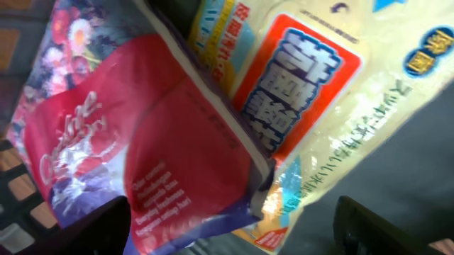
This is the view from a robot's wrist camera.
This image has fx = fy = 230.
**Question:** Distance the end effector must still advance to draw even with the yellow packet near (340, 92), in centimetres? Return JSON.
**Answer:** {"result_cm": 3.4}

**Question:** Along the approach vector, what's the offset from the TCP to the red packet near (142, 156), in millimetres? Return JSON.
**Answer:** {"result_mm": 7}

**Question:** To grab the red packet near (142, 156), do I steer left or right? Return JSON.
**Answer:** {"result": "left"}

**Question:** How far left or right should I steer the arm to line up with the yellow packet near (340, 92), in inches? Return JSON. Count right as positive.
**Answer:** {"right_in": 2.1}

